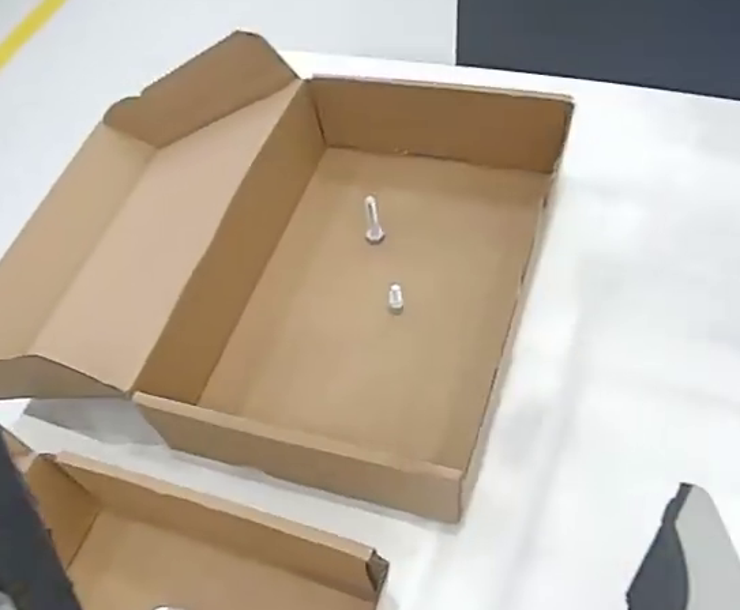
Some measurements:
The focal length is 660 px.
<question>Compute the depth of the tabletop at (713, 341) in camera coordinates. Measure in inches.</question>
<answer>The depth is 17.9 in.</answer>
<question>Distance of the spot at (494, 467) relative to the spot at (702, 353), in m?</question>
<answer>They're about 0.165 m apart.</answer>
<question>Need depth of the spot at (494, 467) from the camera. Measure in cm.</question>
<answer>Close to 41.0 cm.</answer>
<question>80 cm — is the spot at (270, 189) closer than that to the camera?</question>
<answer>yep</answer>
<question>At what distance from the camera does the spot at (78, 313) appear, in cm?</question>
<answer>55.6 cm from the camera.</answer>
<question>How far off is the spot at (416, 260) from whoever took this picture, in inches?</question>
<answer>Somewhere near 20.6 in.</answer>
